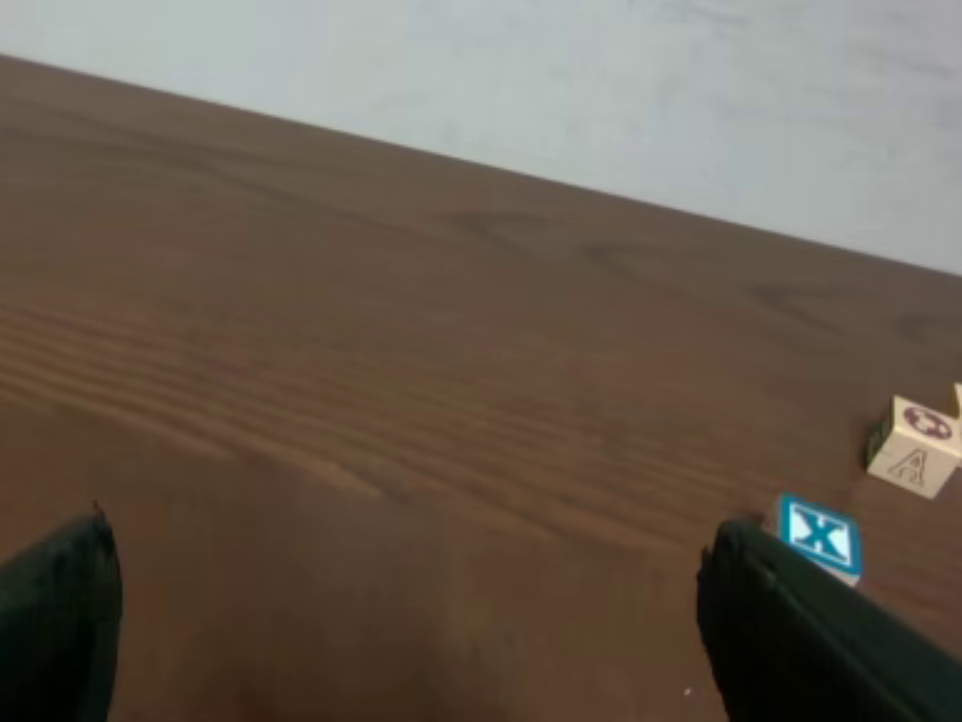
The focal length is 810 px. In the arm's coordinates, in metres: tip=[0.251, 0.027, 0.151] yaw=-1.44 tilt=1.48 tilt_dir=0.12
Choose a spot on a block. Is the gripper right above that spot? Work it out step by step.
Block: pixel (915, 445)
Where the gripper would land: below the image
Error right in the image ≈ 0.258 m
Error up in the image ≈ 0.210 m
Image right, in the arm's axes = (cos(yaw), sin(yaw)) = (cos(-1.44), sin(-1.44)) = (0.130, -0.991)
Image up, in the arm's axes = (-sin(yaw), cos(yaw)) = (0.991, 0.130)
Move = error right × image right + error up × image up = 0.258 × (0.130, -0.991) + 0.210 × (0.991, 0.130) = (0.242, -0.228) m
Target = tip + move = (0.251, 0.027) + (0.242, -0.228) = (0.493, -0.201) m
Distance to move = √(0.242² + (-0.228)²) = 0.332 m
Lined up (within 0.02 m)? 0.332 ≥ 0.02, so no
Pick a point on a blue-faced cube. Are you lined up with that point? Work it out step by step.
Blue-faced cube: pixel (810, 525)
Where the gripper would land: below the image
Error right in the image ≈ 0.178 m
Error up in the image ≈ 0.148 m
Image right, in the arm's axes = (cos(yaw), sin(yaw)) = (cos(-1.44), sin(-1.44)) = (0.130, -0.991)
Image up, in the arm's axes = (-sin(yaw), cos(yaw)) = (0.991, 0.130)
Move = error right × image right + error up × image up = 0.178 × (0.130, -0.991) + 0.148 × (0.991, 0.130) = (0.170, -0.157) m
Target = tip + move = (0.251, 0.027) + (0.170, -0.157) = (0.421, -0.130) m
Distance to move = √(0.170² + (-0.157)²) = 0.231 m
Lined up (within 0.02 m)? 0.231 ≥ 0.02, so no
